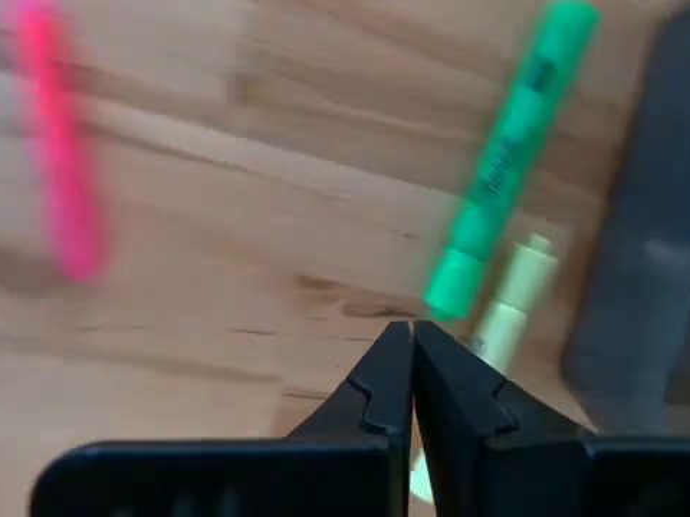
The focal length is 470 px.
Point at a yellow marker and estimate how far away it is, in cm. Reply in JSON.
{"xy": [532, 264], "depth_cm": 19.1}
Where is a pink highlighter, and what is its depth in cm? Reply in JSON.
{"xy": [72, 214], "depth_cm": 16.0}
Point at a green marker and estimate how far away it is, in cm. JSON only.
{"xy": [542, 81], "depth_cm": 16.8}
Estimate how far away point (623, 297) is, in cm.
17.4
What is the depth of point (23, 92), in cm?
15.0
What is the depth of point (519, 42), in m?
0.174
